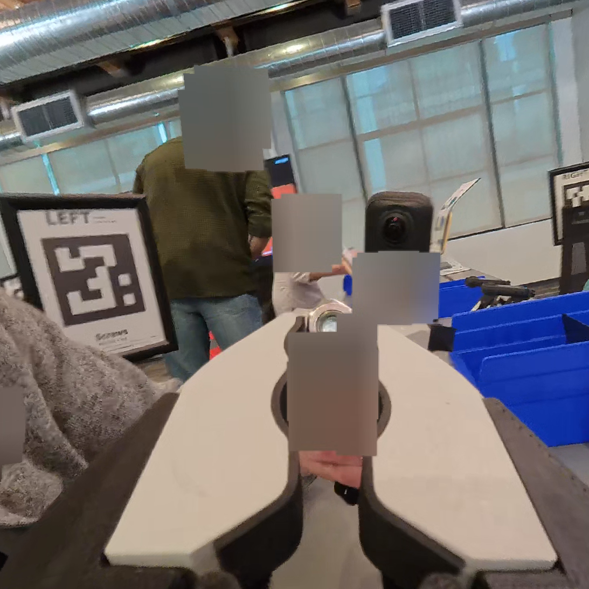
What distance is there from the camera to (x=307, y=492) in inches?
15.86

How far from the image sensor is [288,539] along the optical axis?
0.072m

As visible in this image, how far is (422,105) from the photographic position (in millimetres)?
5038

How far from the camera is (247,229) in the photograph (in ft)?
5.360

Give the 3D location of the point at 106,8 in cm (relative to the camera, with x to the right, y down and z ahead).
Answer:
(-123.8, -189.1, 334.4)

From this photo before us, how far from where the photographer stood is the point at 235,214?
1612 mm

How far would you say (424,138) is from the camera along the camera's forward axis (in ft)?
16.614

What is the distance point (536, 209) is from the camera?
493.7 cm

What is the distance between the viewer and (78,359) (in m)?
0.425

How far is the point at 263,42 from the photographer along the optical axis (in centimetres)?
463.8

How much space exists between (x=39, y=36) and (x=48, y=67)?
28.8 cm

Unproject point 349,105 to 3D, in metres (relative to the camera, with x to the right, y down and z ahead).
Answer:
(0.658, -2.052, 5.130)

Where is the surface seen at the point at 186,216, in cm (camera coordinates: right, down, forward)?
(-35.8, -25.0, 157.7)
